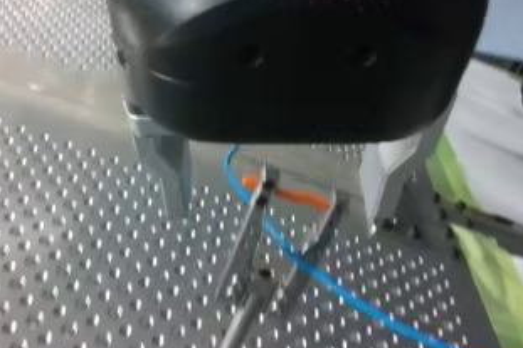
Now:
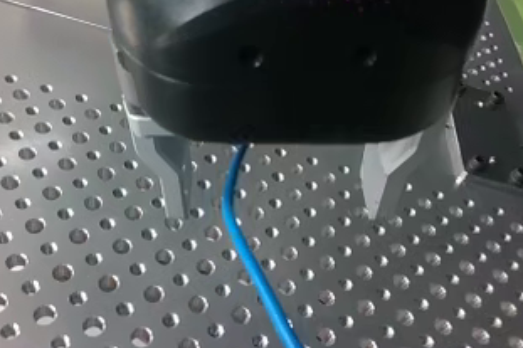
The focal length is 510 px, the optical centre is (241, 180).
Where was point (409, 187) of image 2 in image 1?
[337, 232]
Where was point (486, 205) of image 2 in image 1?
[390, 249]
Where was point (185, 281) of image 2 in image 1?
[181, 273]
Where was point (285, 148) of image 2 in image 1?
[250, 202]
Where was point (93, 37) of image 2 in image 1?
[119, 124]
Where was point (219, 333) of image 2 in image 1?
[203, 304]
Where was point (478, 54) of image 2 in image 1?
hidden
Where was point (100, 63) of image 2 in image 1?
[124, 139]
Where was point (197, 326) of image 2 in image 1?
[189, 298]
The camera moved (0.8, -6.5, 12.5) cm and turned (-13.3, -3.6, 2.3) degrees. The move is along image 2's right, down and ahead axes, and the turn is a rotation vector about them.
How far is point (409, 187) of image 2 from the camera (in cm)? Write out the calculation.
Match in image 1: (337, 232)
Lens distortion: small
With the camera's turn undone = (337, 232) rotated by (13.3, 3.6, -2.3) degrees = (371, 108)
Disparity in y = 108 - 187 = -79 px
Pixels from centre = 108 - 180 = -72 px
Depth = (focal length * move down - pixels from centre * move ahead) / disparity = (510 * (-6.5) - (-72) * 12.5) / (-79) = (-3315 - (-900)) / (-79) = -2415 / (-79) = 30.6 cm
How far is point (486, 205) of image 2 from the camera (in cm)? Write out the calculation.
Match in image 1: (390, 249)
Lens distortion: small
With the camera's turn undone = (390, 249) rotated by (13.3, 3.6, -2.3) degrees = (425, 123)
Disparity in y = 123 - 205 = -82 px
Pixels from centre = 123 - 180 = -57 px
Depth = (focal length * move down - pixels from centre * move ahead) / disparity = (510 * (-6.5) - (-57) * 12.5) / (-82) = (-3315 - (-712.5)) / (-82) = -2602.5 / (-82) = 31.7 cm
